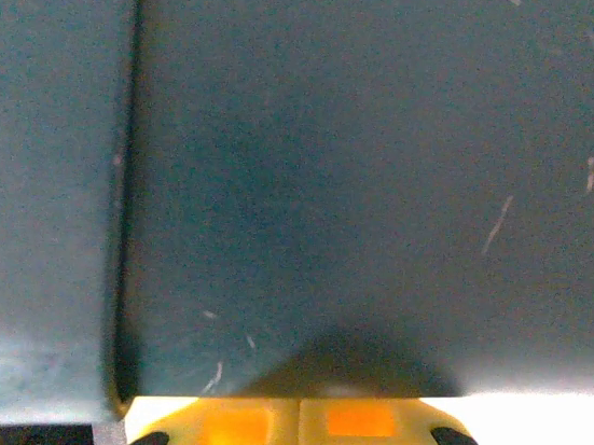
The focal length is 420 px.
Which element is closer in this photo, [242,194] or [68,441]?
[242,194]

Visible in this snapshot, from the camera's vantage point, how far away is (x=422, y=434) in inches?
2.42

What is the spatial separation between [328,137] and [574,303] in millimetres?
45

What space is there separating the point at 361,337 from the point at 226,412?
28mm

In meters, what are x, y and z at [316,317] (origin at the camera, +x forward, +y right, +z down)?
(0.060, 0.003, 0.014)

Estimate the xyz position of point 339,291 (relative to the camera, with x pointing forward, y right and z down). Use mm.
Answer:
(60, 6, 10)

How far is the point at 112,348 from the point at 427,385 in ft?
0.15

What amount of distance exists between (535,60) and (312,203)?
0.04m

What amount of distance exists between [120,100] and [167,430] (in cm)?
4.8

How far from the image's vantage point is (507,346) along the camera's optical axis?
0.06 m

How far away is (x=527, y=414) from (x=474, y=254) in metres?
0.08

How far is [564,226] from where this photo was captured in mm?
60

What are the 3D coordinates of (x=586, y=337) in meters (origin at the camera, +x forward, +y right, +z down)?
(0.064, 0.044, 0.018)

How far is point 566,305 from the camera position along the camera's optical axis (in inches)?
2.47

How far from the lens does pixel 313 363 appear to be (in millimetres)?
62

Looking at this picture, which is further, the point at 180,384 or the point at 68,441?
the point at 68,441

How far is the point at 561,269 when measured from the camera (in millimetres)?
62

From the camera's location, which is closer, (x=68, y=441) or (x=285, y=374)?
(x=285, y=374)

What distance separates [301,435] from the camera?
62 mm

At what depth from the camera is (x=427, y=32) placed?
0.175ft

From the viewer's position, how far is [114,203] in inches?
2.14
